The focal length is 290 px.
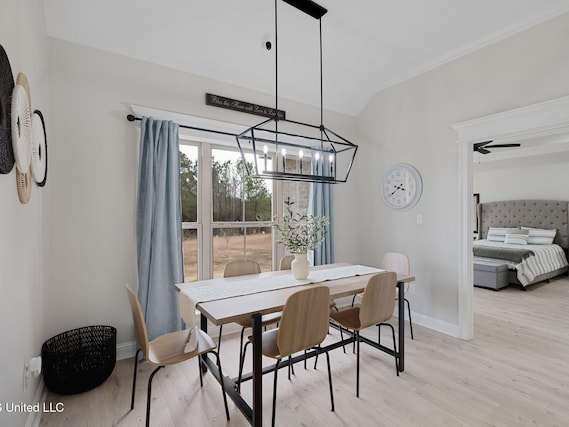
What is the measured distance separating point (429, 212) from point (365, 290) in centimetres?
174

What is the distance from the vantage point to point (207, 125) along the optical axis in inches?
123

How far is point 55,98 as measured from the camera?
2.45 metres

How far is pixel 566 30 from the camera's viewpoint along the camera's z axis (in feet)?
7.57

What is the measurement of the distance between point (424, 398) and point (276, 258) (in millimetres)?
2152

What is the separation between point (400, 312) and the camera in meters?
2.46

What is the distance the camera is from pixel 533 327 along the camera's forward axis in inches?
128

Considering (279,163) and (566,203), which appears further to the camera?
(566,203)

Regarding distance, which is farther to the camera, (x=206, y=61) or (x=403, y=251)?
(x=403, y=251)

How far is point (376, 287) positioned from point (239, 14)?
256 centimetres

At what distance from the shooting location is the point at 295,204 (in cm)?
392

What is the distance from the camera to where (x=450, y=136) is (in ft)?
10.2

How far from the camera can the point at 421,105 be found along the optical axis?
11.1ft

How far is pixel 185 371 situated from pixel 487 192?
7.67 metres

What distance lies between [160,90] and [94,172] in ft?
3.21

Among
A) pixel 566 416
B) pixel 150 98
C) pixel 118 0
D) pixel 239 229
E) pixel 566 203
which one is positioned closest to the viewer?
pixel 566 416

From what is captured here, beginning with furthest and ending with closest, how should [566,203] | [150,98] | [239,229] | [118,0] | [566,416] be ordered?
[566,203]
[239,229]
[150,98]
[118,0]
[566,416]

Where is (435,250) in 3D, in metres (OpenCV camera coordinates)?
(1.72, 0.42, 3.25)

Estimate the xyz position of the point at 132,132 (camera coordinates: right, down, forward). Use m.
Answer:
(-1.39, -0.75, 2.76)

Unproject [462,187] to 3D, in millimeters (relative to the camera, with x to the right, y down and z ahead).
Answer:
(1863, -271, 2989)

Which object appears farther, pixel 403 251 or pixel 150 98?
pixel 403 251

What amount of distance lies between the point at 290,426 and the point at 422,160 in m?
2.95

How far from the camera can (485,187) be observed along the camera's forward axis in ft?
23.3
